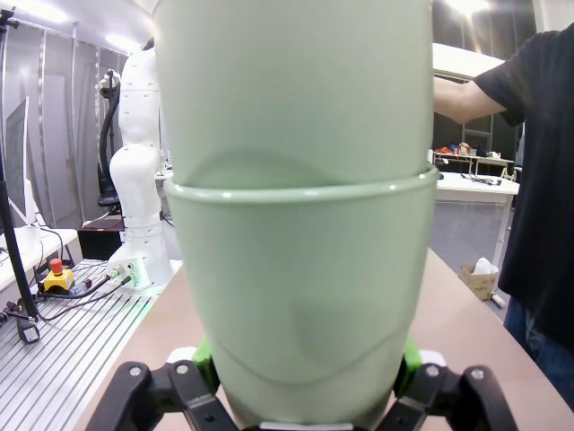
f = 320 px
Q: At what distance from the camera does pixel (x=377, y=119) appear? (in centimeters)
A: I'd estimate 6.0cm.
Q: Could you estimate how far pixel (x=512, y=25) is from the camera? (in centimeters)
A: 404.2cm.
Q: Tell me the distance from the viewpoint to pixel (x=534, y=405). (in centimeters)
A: It's 26.4cm away.
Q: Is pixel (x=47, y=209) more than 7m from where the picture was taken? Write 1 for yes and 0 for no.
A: 0
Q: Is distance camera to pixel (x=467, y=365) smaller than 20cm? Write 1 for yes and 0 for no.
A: 0
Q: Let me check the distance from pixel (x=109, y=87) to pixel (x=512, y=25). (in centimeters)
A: Around 655.0cm.
